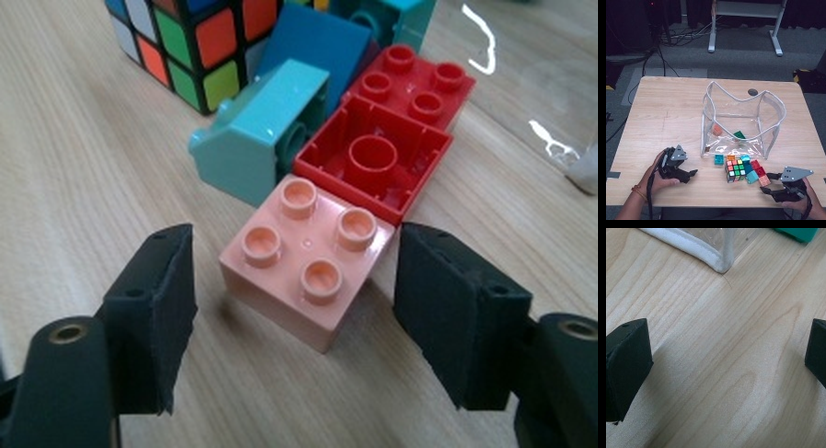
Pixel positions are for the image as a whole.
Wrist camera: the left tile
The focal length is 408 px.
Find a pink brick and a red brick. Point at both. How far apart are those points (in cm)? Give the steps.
Pink brick: pixel (305, 260), depth ≈ 9.7 cm
Red brick: pixel (370, 163), depth ≈ 11.6 cm
Gap across the image ≈ 3.3 cm
Depth gap = 11.6 − 9.7 = 1.9 cm
Total distance = √(gap across the image² + depth gap²) = √(3.3² + 1.9²) = 3.8 cm
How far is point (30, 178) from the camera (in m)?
0.14
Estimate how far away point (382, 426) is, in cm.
9.4
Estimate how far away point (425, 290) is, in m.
0.08
